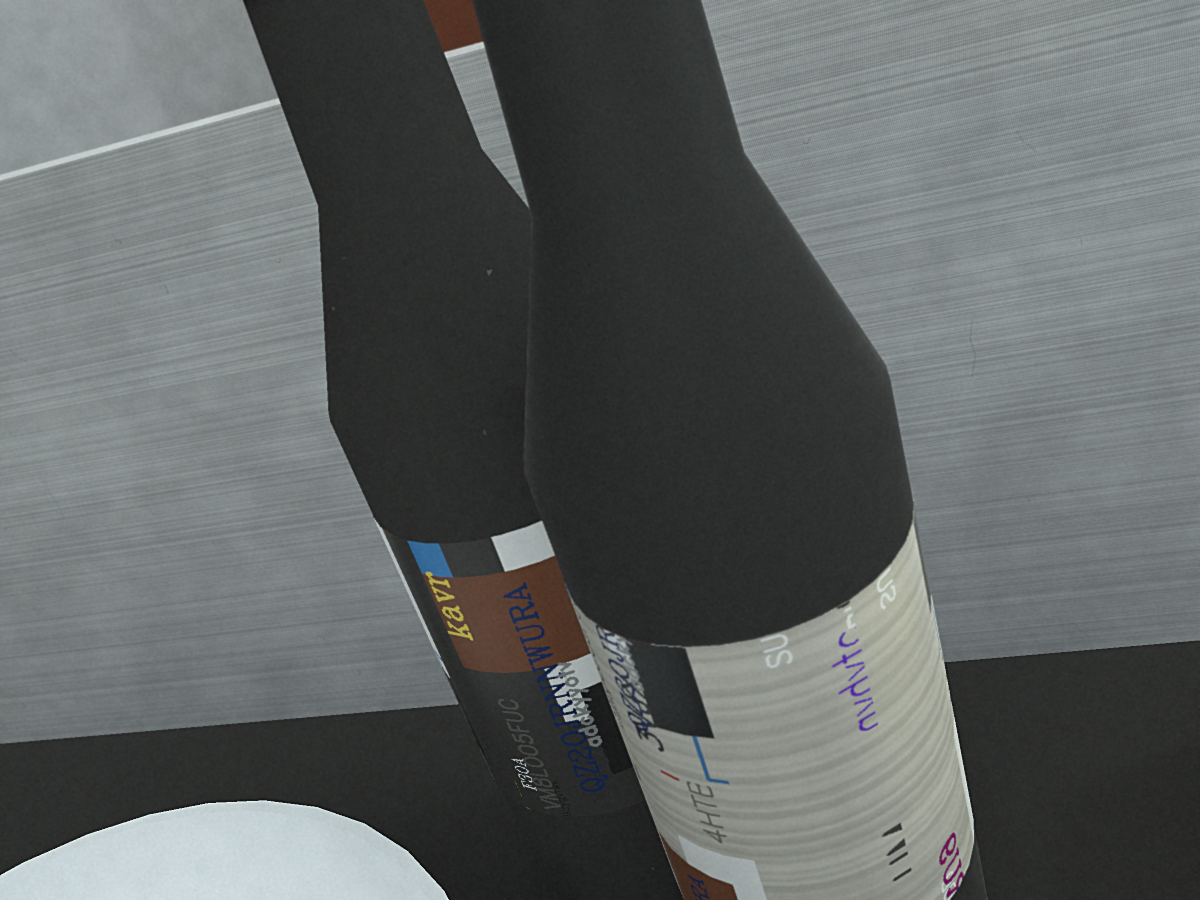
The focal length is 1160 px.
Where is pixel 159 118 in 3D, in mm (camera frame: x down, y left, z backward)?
(-648, 861, -2268)

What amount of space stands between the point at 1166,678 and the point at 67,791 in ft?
1.102

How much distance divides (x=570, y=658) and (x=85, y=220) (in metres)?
0.542

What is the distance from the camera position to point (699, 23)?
15.2 cm

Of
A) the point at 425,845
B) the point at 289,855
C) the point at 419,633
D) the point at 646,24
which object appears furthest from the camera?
the point at 419,633

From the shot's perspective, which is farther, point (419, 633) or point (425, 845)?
point (419, 633)

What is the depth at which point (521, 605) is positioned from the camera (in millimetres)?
225

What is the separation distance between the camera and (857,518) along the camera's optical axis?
16.9 cm

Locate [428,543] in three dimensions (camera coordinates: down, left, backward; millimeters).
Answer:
(18, 33, -222)

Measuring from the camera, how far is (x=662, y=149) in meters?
0.151

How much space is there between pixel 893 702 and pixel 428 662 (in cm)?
64.0

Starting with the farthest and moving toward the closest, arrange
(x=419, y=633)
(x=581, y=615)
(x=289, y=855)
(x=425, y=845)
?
1. (x=419, y=633)
2. (x=425, y=845)
3. (x=289, y=855)
4. (x=581, y=615)

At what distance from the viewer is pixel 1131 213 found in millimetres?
549

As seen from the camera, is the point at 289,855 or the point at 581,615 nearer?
the point at 581,615

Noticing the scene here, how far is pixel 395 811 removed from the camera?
1.085 feet

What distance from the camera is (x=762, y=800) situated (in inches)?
7.40

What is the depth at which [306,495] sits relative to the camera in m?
0.736

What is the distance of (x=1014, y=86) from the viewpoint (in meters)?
0.529

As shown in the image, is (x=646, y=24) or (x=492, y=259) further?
(x=492, y=259)

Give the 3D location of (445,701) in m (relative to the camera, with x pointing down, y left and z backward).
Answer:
(0.176, 0.108, -0.812)

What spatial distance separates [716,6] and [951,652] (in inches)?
15.87

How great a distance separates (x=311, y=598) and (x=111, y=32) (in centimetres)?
181.0

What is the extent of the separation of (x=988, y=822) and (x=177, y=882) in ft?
0.625
